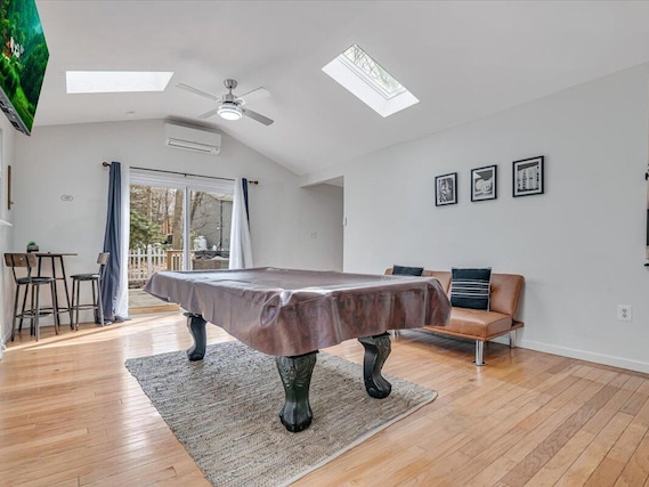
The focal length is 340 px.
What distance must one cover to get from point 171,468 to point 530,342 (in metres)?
3.34

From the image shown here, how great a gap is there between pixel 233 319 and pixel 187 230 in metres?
4.35

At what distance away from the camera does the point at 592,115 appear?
9.86 ft

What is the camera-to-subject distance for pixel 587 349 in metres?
3.03

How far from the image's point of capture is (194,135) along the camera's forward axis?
5.41 m

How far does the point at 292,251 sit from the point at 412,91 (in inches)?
153

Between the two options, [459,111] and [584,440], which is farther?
[459,111]

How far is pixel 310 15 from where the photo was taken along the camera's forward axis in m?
2.92

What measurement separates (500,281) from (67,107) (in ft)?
17.3

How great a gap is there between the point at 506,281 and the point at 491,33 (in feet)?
7.45

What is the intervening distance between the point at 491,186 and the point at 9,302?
18.3 feet

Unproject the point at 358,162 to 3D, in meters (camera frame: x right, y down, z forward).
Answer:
(0.56, -1.30, 5.47)

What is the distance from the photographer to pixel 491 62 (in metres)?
3.09

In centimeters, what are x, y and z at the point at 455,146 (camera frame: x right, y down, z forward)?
(159, -117, 409)

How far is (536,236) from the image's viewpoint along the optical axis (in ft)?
11.0

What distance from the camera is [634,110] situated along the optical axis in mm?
2774

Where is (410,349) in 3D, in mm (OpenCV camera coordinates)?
(862, 1064, 3408)

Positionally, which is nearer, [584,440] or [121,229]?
[584,440]

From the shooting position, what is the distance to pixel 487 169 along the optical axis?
3766 millimetres

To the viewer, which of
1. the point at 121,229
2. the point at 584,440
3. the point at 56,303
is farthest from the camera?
the point at 121,229

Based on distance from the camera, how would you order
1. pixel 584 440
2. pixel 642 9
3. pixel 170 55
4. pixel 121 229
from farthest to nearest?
pixel 121 229 → pixel 170 55 → pixel 642 9 → pixel 584 440

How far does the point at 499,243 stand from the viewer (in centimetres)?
368

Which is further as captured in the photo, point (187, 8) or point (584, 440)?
point (187, 8)
